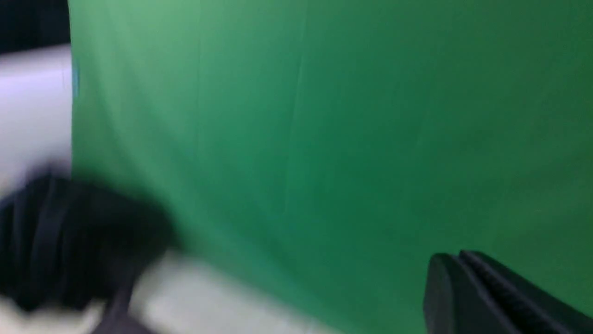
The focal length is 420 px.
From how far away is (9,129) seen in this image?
750 millimetres
